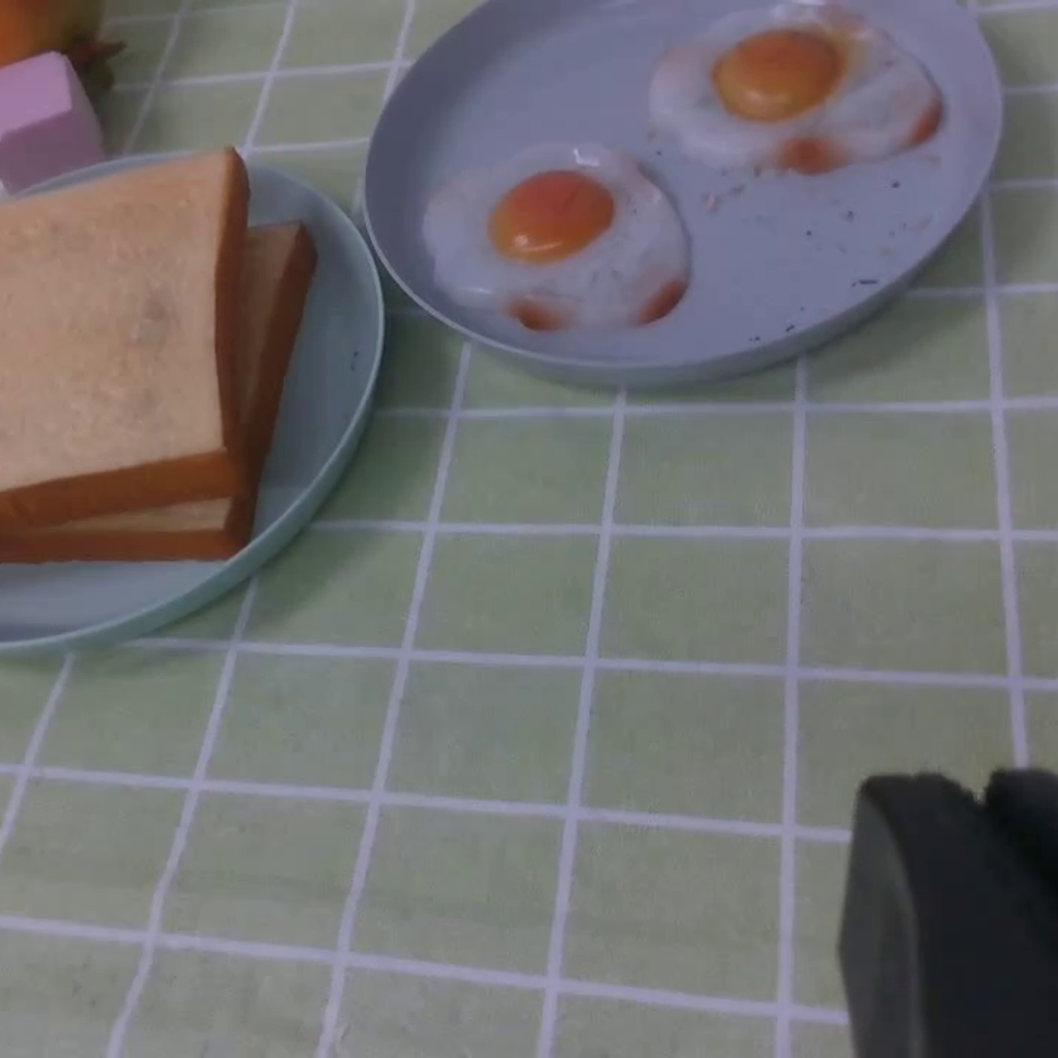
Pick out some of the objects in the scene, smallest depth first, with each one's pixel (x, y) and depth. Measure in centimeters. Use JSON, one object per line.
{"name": "gray plate", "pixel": [782, 266], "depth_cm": 38.2}
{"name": "fried egg", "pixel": [545, 237], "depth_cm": 39.8}
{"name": "fried egg", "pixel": [807, 87], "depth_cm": 40.6}

